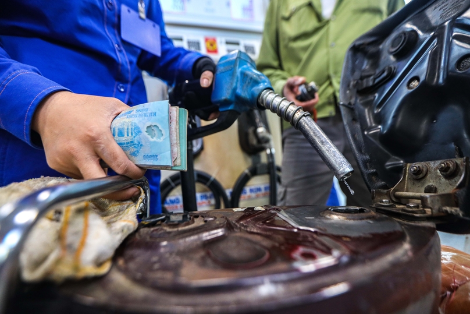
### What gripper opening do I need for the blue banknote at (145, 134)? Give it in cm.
6.5 centimeters

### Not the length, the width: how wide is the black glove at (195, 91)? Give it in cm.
9.0 centimeters

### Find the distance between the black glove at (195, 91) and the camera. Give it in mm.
472 millimeters

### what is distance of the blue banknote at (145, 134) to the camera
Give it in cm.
30.8 centimeters

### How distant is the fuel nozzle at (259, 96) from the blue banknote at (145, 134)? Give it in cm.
17.7 centimeters

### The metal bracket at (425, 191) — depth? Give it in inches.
12.8 inches

